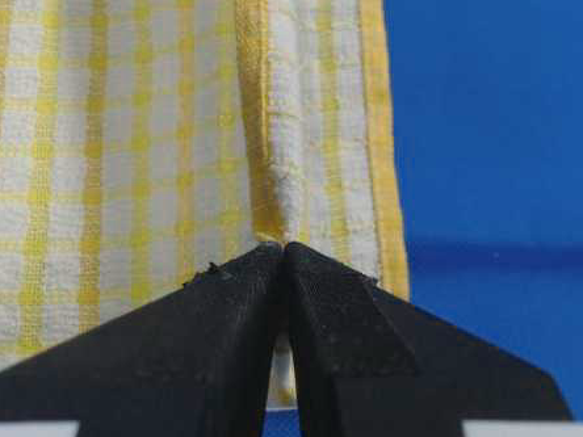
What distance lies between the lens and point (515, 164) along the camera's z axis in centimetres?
25.1

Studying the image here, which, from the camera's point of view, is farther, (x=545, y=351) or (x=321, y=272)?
(x=545, y=351)

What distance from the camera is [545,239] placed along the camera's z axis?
0.798 feet

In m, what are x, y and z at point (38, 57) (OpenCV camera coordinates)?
(-0.069, -0.044, 0.229)

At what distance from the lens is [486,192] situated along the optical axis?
24.6 centimetres

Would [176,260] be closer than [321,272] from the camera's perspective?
No

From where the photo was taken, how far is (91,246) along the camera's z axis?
214mm

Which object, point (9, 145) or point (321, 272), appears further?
point (9, 145)

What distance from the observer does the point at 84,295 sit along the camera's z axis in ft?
0.69

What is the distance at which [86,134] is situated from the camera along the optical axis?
0.22 m

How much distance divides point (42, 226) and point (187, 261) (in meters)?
0.04

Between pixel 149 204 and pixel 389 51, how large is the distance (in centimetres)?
9.1

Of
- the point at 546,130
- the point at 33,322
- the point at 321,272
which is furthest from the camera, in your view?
the point at 546,130

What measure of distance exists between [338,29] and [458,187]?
0.06 meters

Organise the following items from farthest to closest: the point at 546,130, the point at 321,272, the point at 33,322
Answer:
the point at 546,130
the point at 33,322
the point at 321,272

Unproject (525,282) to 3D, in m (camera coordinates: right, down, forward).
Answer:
(0.067, 0.018, 0.238)

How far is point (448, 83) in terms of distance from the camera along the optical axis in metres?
0.26

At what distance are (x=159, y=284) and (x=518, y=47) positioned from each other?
0.14 meters

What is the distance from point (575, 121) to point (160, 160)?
13.0 centimetres

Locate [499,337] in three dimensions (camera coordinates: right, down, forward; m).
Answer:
(0.057, 0.033, 0.231)

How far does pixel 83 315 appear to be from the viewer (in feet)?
0.68

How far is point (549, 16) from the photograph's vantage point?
10.86 inches

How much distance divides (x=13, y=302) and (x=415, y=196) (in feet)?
0.37
